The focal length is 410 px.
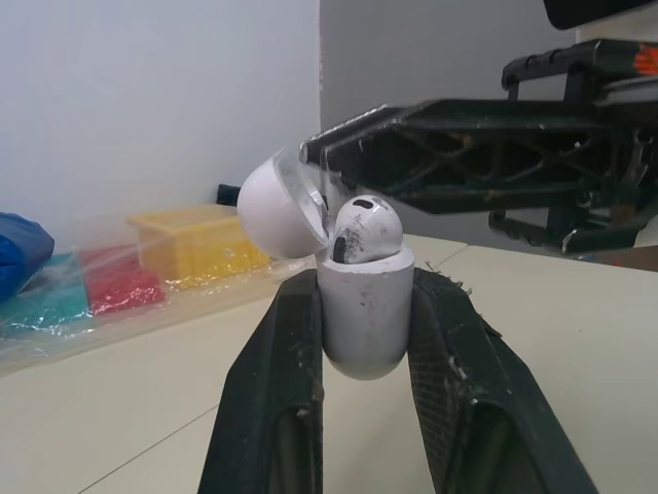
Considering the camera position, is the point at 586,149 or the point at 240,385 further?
the point at 586,149

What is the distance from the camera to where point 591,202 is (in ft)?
0.34

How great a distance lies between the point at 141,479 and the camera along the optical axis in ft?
0.67

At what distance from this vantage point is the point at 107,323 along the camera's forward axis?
37.3 cm

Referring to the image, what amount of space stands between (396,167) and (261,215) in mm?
32

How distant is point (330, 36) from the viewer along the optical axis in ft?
2.83

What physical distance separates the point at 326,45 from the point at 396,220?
0.91 meters

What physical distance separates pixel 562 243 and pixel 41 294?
18.02 inches

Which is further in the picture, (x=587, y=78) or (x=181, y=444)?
(x=181, y=444)

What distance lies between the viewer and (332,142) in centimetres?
8.6

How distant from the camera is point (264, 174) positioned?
0.07 meters

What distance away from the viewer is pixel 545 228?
0.11 meters

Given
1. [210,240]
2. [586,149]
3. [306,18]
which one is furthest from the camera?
[306,18]

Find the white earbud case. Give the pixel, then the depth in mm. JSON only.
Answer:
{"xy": [365, 319], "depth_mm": 76}

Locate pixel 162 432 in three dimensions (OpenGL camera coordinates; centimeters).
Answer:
(-10.0, -11.0, -23.7)

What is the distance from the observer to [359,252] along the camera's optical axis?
75mm

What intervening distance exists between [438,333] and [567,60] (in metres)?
0.09

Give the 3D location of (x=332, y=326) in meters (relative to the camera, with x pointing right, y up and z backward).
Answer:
(0.001, -0.016, -0.080)
